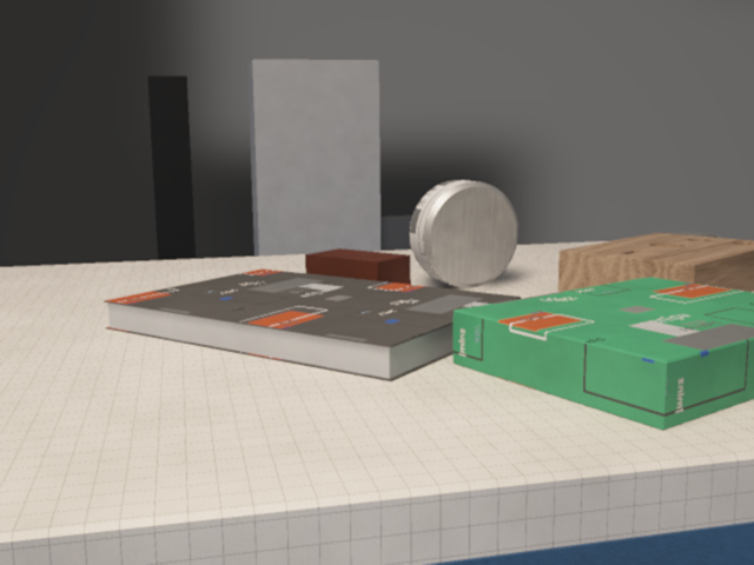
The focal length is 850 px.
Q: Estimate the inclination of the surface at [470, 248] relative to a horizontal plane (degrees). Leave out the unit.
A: 90
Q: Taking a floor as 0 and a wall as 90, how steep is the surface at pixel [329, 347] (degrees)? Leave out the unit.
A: 90
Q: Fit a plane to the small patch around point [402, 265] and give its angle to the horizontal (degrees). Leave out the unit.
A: 90
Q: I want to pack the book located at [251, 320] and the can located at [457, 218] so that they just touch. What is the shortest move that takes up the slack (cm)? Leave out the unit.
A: 6.7
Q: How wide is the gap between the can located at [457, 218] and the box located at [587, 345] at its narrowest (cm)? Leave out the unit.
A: 15.3
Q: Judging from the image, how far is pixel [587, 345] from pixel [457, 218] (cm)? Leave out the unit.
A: 29.4
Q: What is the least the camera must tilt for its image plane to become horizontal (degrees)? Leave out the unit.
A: 80
